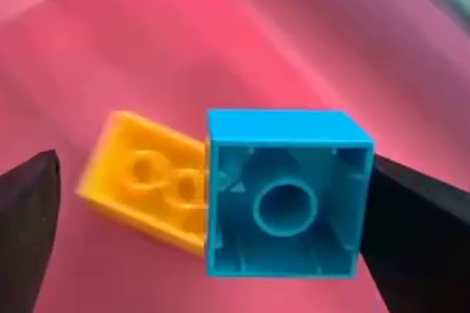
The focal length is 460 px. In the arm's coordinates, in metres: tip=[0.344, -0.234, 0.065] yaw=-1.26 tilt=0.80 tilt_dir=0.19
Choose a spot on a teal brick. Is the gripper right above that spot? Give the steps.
Teal brick: at (289, 190)
Spot straight below the gripper: (212, 174)
Offset right in the image ≈ 0.013 m
Offset up in the image ≈ -0.007 m
Image right, in the arm's axes = (cos(yaw), sin(yaw)) = (cos(-1.26), sin(-1.26)) = (0.306, -0.952)
Image up, in the arm's axes = (-sin(yaw), cos(yaw)) = (0.952, 0.306)
Move = offset right · image right + offset up · image up = 0.013 · (0.306, -0.952) + (-0.007) · (0.952, 0.306) = (-0.003, -0.015) m
Target = tip + move = (0.344, -0.234) + (-0.003, -0.015) = (0.341, -0.249) m
Length of the move = √((-0.003)² + (-0.015)²) = 0.015 m
Lined up (within 0.02 m)? 0.015 < 0.02, so yes
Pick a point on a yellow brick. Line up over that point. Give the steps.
Yellow brick: at (146, 182)
Spot straight below the gripper: (212, 174)
Offset right in the image ≈ -0.011 m
Offset up in the image ≈ 0.010 m
Image right, in the arm's axes = (cos(yaw), sin(yaw)) = (cos(-1.26), sin(-1.26)) = (0.306, -0.952)
Image up, in the arm's axes = (-sin(yaw), cos(yaw)) = (0.952, 0.306)
Move = offset right · image right + offset up · image up = -0.011 · (0.306, -0.952) + 0.010 · (0.952, 0.306) = (0.006, 0.014) m
Target = tip + move = (0.344, -0.234) + (0.006, 0.014) = (0.350, -0.220) m
Length of the move = √(0.006² + 0.014²) = 0.015 m
Lined up before the move (within 0.02 m)? 0.015 < 0.02, so yes
